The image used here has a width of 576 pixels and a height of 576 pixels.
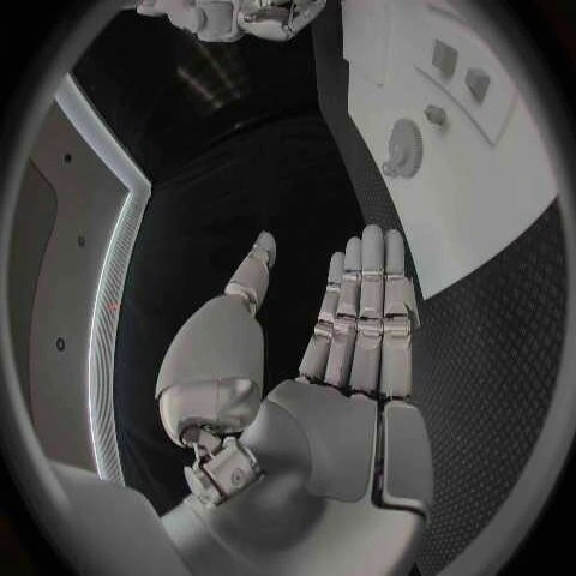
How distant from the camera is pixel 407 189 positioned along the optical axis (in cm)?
17.9

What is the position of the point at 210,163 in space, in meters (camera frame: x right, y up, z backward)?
(-0.739, 0.928, -1.242)

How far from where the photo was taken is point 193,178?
4.088 feet

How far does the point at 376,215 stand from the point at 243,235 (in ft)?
2.294

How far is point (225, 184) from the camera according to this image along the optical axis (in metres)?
1.054

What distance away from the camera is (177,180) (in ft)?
4.456

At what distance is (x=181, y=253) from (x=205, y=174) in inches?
26.11

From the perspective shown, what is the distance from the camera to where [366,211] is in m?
0.367

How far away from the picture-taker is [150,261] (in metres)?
1.061

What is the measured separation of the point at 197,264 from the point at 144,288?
61.8cm

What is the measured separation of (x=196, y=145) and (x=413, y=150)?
2051 mm

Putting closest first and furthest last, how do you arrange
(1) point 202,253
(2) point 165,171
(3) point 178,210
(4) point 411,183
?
(4) point 411,183
(1) point 202,253
(3) point 178,210
(2) point 165,171

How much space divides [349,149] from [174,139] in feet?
6.266

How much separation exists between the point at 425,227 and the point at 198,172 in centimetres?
172.0

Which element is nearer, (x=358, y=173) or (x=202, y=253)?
(x=358, y=173)

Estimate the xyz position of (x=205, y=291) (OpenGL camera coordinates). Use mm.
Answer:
(-449, -6, -801)

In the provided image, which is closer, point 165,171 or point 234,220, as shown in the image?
point 234,220

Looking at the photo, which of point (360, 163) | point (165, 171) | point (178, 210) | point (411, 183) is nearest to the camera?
point (411, 183)

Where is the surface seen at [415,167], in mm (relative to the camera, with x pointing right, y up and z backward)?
(150, 118, -143)

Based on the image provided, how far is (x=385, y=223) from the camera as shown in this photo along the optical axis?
11.00 inches

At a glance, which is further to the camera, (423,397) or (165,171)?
(165,171)

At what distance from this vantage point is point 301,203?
2.713 ft

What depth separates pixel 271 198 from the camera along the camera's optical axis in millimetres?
885
